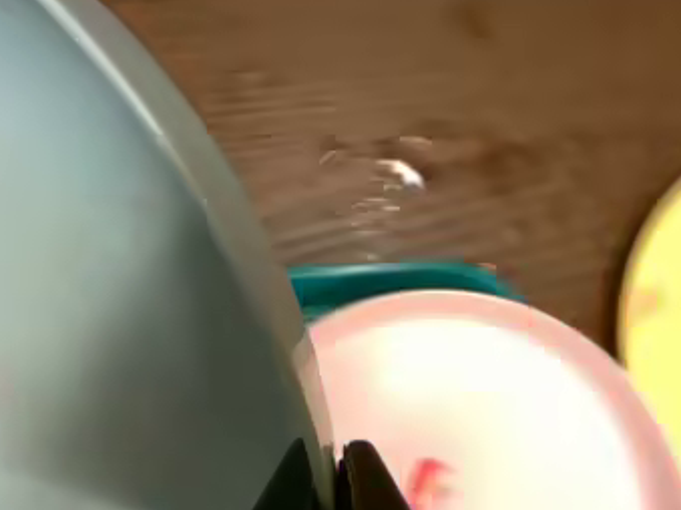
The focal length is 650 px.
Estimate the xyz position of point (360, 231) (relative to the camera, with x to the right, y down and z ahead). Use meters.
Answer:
(0.009, -0.010, 0.285)

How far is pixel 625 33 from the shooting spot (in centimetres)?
30.3

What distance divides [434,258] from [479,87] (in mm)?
81

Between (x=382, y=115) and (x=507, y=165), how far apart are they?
6.0cm

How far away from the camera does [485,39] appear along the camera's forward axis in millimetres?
298

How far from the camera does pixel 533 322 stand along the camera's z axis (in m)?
0.26

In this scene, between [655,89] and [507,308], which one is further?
[655,89]

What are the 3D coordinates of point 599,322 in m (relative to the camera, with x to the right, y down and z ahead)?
(0.114, 0.030, 0.289)

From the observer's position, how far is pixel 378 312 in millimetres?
260

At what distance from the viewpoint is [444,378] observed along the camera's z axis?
0.27 m

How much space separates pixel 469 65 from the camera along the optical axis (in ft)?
0.97

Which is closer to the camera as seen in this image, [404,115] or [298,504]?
[298,504]

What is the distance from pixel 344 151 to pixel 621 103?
13.1 centimetres

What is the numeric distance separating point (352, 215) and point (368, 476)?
0.693 ft

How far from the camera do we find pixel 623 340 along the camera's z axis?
280mm

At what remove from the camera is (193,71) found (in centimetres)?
28.7

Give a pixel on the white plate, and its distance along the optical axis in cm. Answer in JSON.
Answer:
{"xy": [499, 440], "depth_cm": 27.0}

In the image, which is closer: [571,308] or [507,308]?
[507,308]
